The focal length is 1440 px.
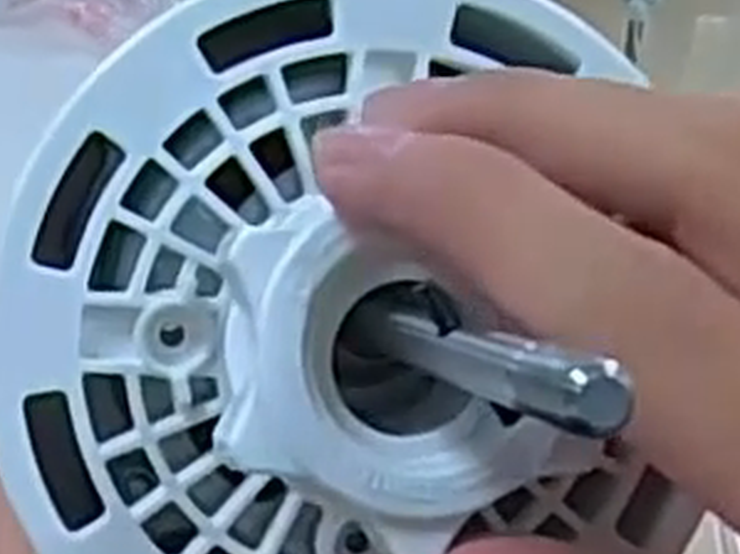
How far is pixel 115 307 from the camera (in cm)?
21.3

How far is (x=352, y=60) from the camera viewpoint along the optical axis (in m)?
0.22

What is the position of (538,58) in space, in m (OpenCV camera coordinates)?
(0.026, -0.034, 0.227)

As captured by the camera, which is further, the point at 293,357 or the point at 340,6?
the point at 340,6

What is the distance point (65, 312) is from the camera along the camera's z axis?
0.21 meters

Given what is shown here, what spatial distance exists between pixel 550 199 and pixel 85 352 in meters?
0.08

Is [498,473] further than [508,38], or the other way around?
[508,38]

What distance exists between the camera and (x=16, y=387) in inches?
8.28

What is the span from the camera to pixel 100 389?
0.21 meters

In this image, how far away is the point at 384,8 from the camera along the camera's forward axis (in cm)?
21.9

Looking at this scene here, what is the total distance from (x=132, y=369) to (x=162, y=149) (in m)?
0.03

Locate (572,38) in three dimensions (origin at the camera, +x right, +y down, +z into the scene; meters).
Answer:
(0.031, -0.037, 0.226)

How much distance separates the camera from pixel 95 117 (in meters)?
0.21

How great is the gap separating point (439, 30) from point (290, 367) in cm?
6.1

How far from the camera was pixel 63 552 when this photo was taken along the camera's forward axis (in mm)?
211

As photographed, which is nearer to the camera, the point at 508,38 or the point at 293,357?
the point at 293,357

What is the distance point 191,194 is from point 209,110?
0.01 meters

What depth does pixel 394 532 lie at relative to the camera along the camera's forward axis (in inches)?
7.80

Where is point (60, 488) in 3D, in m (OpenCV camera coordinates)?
(-0.046, 0.032, 0.213)

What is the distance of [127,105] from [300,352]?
48 mm
